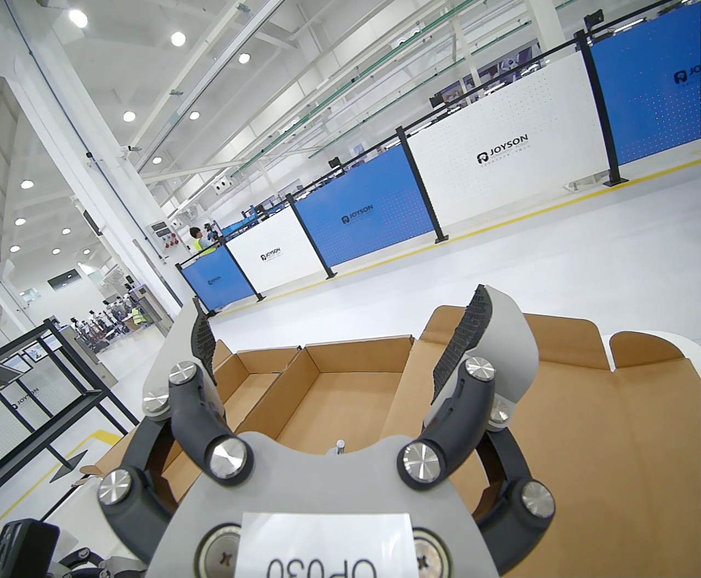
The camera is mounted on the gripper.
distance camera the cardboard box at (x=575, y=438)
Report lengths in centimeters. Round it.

22

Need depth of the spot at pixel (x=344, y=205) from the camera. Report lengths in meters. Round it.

2.63

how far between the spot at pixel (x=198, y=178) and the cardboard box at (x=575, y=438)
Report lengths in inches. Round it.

226

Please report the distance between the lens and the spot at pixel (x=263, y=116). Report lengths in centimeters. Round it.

465

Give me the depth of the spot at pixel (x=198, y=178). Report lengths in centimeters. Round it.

474

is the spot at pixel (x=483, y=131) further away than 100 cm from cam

Yes

